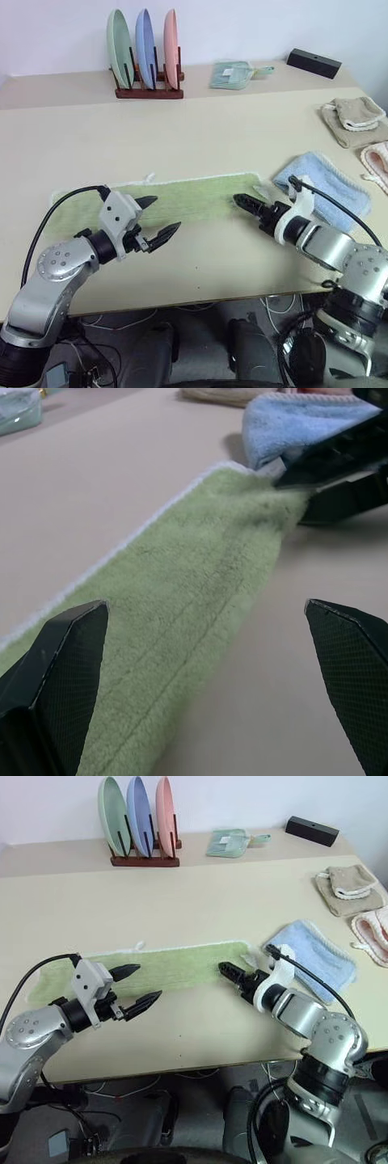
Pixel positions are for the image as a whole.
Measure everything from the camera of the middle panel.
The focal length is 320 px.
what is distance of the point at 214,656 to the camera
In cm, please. 15.9
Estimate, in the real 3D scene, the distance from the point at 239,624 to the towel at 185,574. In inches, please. 1.9
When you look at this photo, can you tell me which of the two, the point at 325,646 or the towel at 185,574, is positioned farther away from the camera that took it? towel at 185,574
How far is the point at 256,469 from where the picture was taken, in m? 0.309
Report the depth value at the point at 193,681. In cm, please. 15.0
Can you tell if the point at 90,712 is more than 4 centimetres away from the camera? yep
